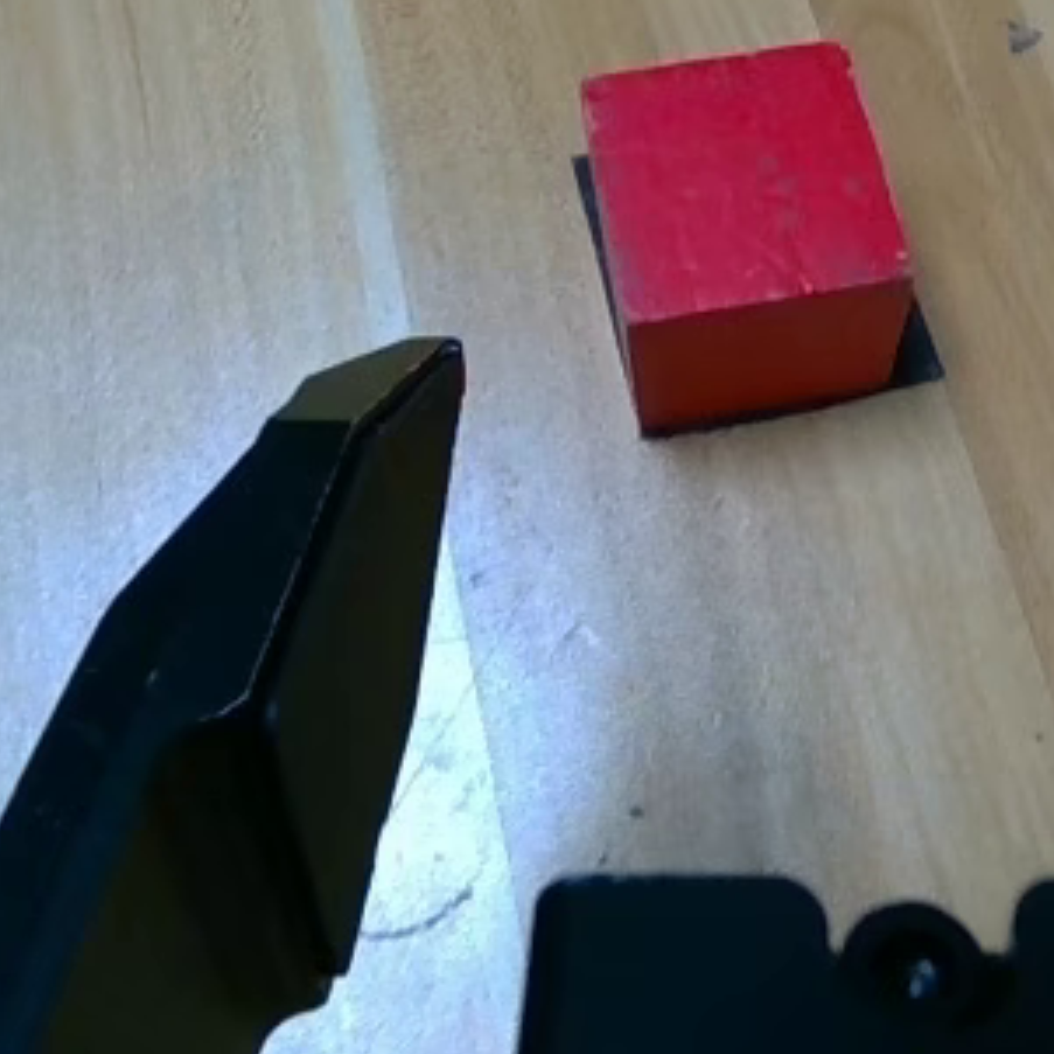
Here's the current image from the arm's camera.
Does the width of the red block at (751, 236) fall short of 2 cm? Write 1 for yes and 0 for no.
0
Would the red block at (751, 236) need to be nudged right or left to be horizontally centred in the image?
Left
